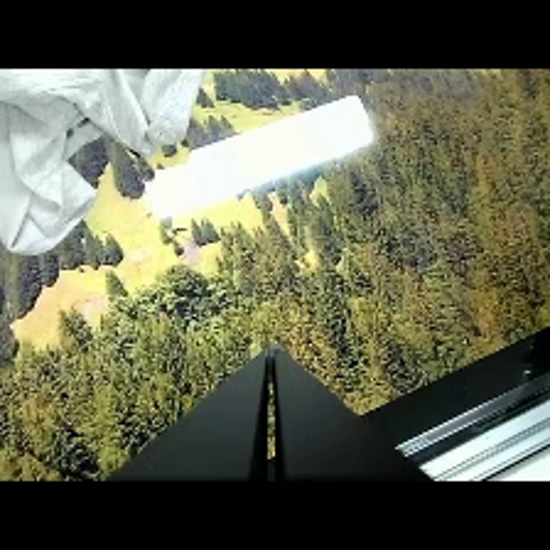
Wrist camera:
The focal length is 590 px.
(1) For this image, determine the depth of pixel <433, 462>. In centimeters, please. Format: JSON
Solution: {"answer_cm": 55.6}
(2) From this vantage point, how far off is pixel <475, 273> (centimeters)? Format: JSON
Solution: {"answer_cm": 59.3}
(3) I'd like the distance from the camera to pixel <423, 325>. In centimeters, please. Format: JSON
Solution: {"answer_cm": 57.7}
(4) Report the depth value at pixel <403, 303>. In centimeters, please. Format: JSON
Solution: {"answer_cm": 57.9}
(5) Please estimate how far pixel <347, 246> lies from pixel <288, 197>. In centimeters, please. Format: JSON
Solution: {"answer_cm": 7.6}
